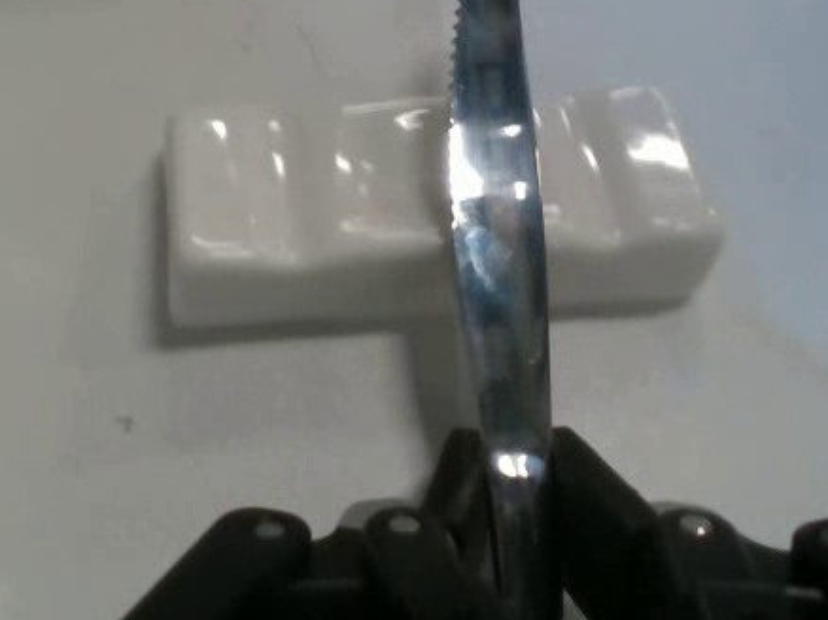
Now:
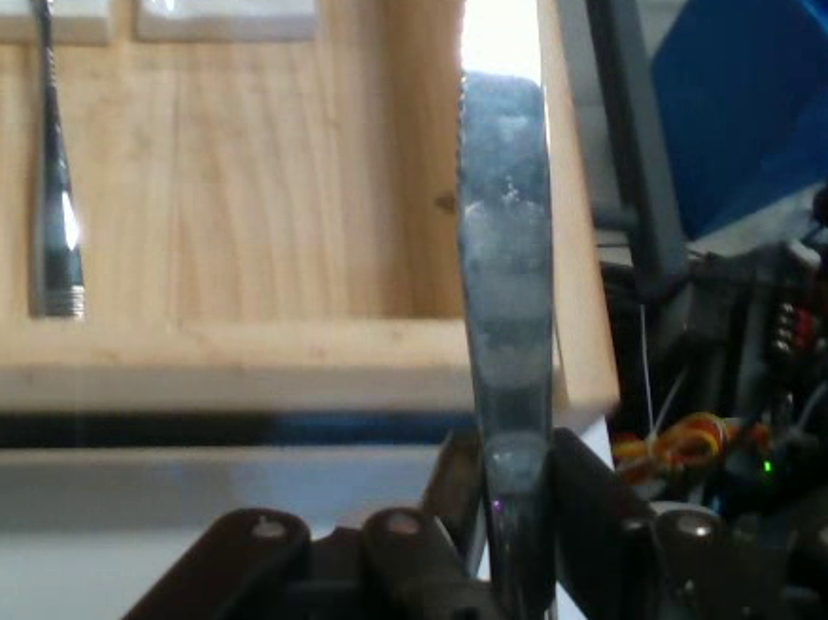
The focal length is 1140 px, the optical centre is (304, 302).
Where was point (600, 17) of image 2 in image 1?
out of view
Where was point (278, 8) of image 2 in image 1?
out of view
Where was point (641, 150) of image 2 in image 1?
out of view
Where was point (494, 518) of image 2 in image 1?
moved
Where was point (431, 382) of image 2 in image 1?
out of view
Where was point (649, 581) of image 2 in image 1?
on the gripper
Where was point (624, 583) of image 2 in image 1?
on the gripper
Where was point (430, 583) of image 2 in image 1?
on the gripper
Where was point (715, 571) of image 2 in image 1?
on the gripper
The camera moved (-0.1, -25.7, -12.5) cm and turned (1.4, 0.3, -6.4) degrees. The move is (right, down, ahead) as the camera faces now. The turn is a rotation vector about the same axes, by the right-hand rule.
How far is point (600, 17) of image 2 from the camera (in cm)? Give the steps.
In image 1: out of view, so can't triangulate
Depth by eye ≈ 48.4 cm
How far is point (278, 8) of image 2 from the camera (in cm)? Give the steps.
In image 1: out of view, so can't triangulate
Depth by eye ≈ 48.6 cm
